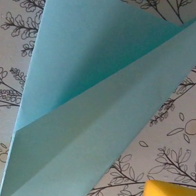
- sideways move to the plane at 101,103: right: 1.4 centimetres
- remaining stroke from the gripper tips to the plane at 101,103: 2.0 centimetres
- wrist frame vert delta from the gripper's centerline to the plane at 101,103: up: 3.3 centimetres
